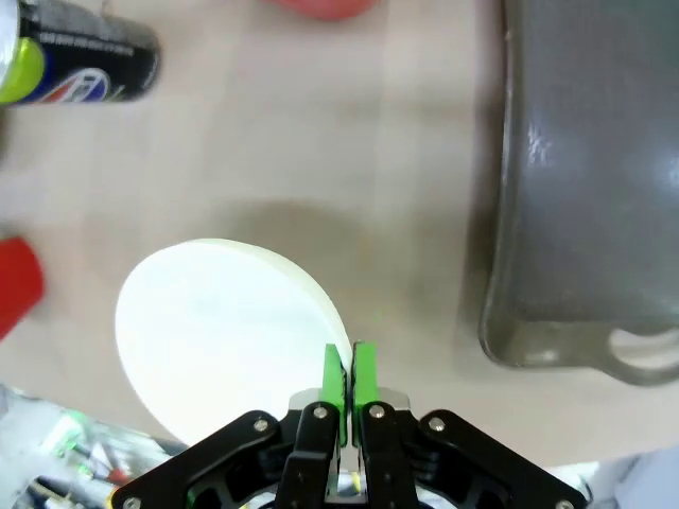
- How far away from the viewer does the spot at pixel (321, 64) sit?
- Somewhere near 18.2 centimetres.
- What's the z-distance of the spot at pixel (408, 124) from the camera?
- It's 18.9 centimetres away.
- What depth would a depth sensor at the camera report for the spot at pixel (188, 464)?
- The depth is 8.0 centimetres.
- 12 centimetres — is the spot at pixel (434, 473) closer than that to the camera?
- Yep
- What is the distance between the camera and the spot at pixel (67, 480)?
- It's about 49.2 centimetres away.
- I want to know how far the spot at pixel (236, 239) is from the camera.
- It's roughly 22.3 centimetres from the lens.
